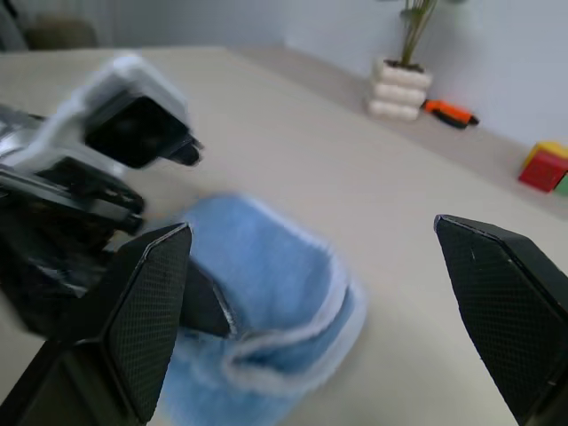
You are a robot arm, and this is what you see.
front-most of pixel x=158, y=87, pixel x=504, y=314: pixel x=504, y=314
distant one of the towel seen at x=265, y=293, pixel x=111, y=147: the towel seen at x=265, y=293
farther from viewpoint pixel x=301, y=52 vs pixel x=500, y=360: pixel x=301, y=52
